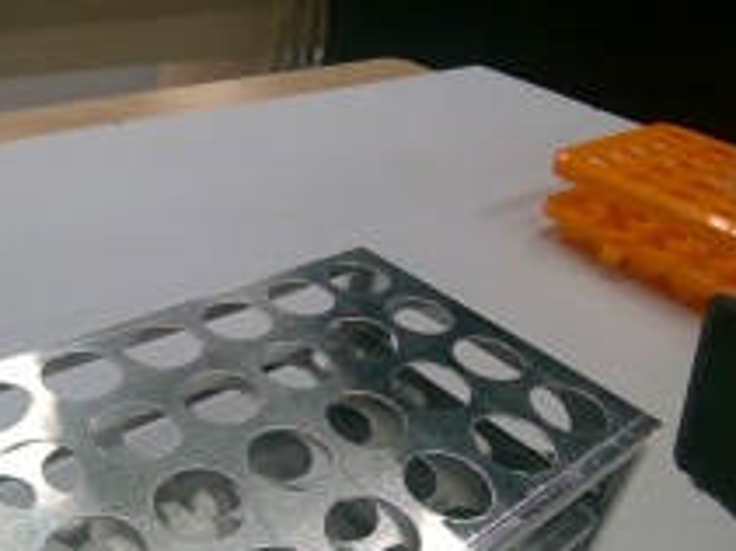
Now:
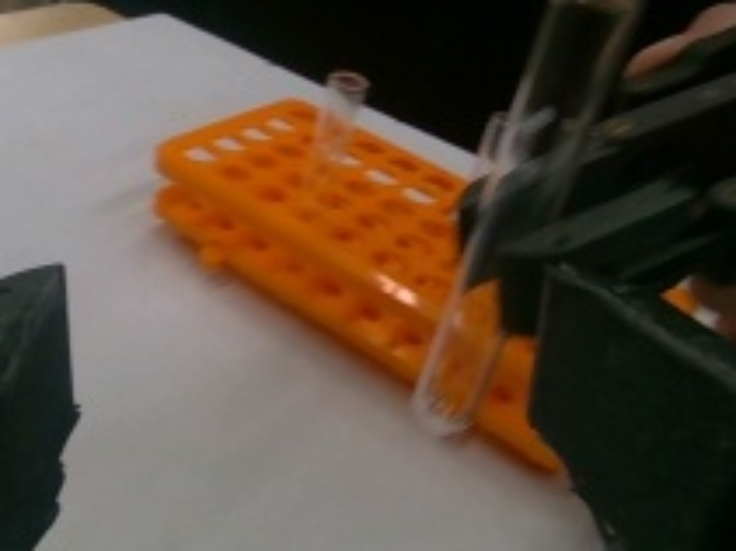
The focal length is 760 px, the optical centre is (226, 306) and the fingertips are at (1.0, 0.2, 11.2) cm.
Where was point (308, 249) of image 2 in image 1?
out of view
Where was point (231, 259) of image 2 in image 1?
[632, 256]
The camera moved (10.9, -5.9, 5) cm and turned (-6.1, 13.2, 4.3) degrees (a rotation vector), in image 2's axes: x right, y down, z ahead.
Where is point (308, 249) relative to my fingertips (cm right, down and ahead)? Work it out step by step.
Match in image 1: out of view, so can't triangulate
Estimated depth ~ 33.6 cm
Right of the camera = (x - centre x) * depth / focal length = (308 - 226) * 33.6 / 760 = 3.6 cm
Down from the camera = (y - centre y) * depth / focal length = (249 - 306) * 33.6 / 760 = -2.5 cm
Offset = (right, down, depth) - fingertips = (3.6, -2.5, 33.6) - (1.0, 0.2, 11.2) = (2.6, -2.7, 22.4) cm
Between the fingers? no
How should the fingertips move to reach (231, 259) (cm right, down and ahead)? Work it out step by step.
Match in image 1: (632, 256)
Lens distortion: small
Corrected for the turn = (632, 256) rotated by (6.1, -13.2, -4.3) degrees = (425, 160)
Shift in x = 425 - 231 = 194 px
Pixels from centre = 425 - 226 = 199 px
Depth = (focal length * move right - pixels from centre * move ahead) / shift = (760 * 10.9 - 199 * 5) / 194 = (8284 - 995) / 194 = 7289 / 194 = 37.6 cm
Right of the camera = (x - centre x) * depth / focal length = (231 - 226) * 37.6 / 760 = 0.2 cm
Down from the camera = (y - centre y) * depth / focal length = (259 - 306) * 37.6 / 760 = -2.3 cm
Offset = (right, down, depth) - fingertips = (0.2, -2.3, 37.6) - (1.0, 0.2, 11.2) = (-0.8, -2.5, 26.4) cm
Between the fingers? no
